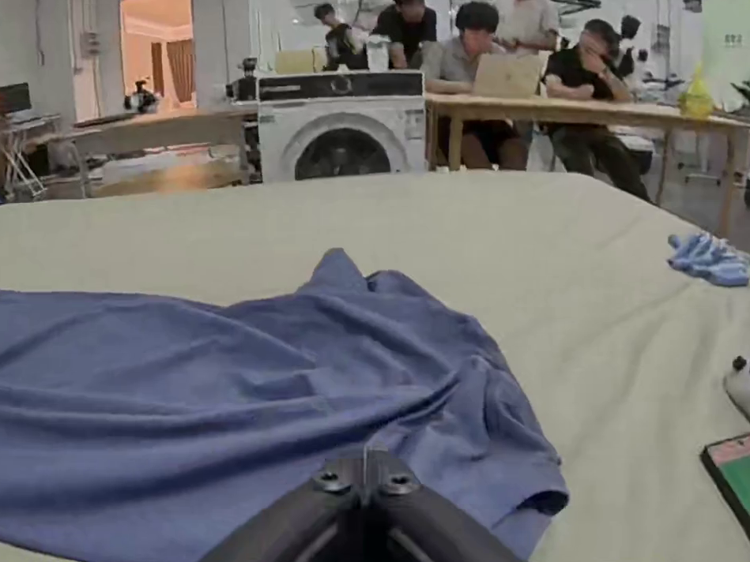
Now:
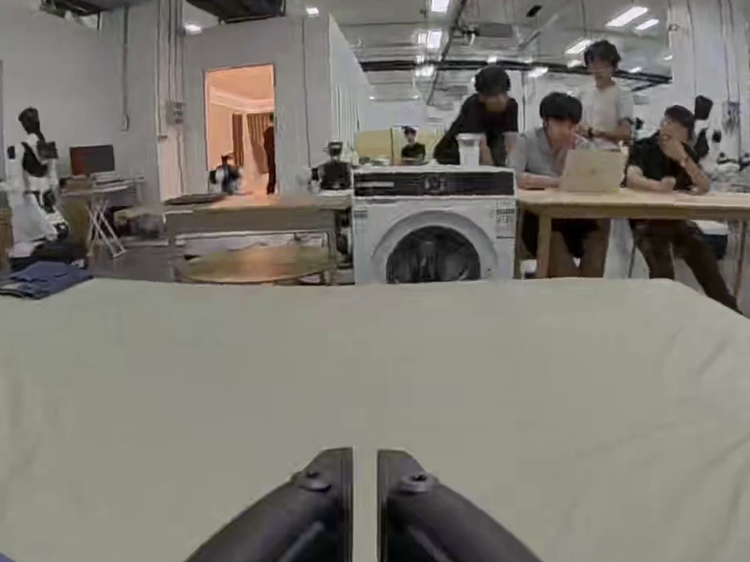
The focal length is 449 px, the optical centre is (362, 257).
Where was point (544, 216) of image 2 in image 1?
[455, 118]
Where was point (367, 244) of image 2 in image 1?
[275, 148]
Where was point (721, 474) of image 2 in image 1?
[619, 336]
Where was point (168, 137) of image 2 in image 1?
[84, 69]
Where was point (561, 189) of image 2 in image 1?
[474, 93]
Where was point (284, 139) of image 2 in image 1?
[204, 65]
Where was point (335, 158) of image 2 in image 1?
[249, 73]
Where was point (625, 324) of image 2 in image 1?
[527, 207]
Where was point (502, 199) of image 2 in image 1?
[410, 99]
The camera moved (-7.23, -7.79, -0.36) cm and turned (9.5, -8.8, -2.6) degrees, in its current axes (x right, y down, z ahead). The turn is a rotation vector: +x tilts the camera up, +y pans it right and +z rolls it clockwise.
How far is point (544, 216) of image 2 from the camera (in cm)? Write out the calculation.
Same point in image 1: (455, 118)
Lens distortion: too large to triangulate
Depth ~ 156.5 cm
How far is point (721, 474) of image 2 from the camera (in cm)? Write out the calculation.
Same point in image 1: (619, 336)
Lens distortion: too large to triangulate
Depth ~ 34.3 cm
